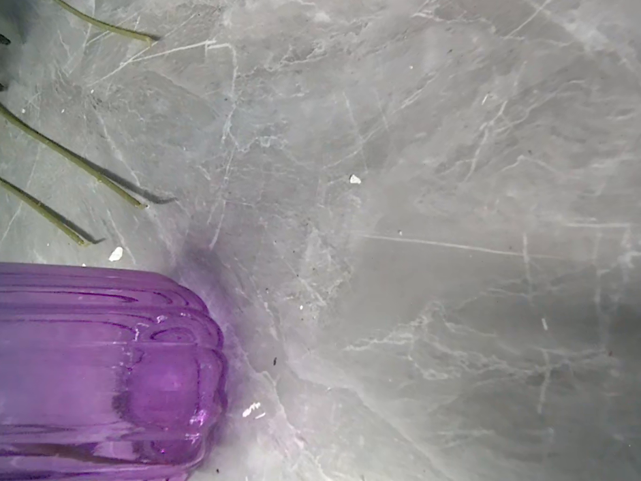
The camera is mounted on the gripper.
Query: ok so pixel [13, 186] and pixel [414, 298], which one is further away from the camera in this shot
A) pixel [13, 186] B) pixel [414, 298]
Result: A
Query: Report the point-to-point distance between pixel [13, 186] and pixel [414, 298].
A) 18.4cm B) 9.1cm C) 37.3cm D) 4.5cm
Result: C
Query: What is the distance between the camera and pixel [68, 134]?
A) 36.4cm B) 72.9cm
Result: A
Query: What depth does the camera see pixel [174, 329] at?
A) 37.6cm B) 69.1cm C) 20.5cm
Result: C
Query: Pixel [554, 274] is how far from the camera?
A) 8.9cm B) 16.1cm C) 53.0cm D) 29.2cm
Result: B
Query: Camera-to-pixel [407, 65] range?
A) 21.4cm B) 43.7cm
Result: A
